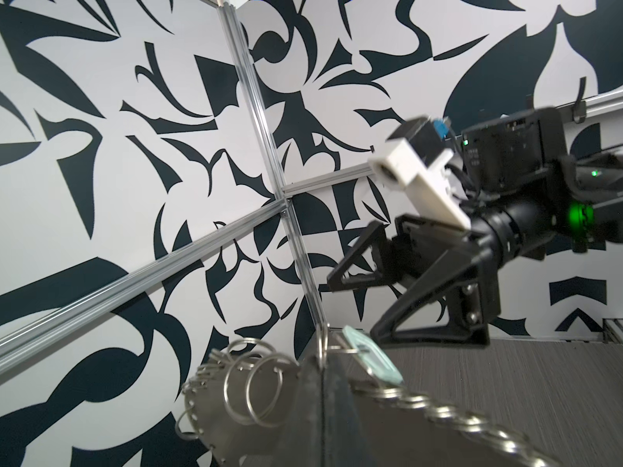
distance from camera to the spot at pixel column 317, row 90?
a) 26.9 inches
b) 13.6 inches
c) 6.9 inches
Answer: a
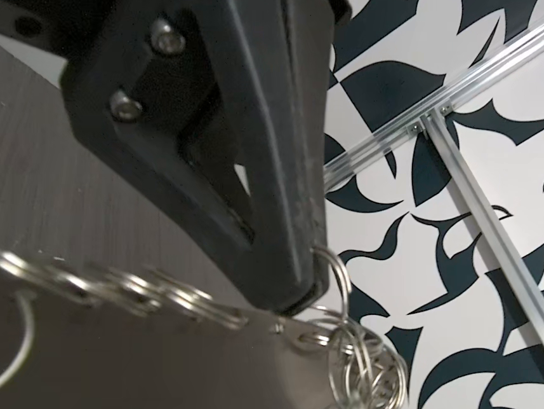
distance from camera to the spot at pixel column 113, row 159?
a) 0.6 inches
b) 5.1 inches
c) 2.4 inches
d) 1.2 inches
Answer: b
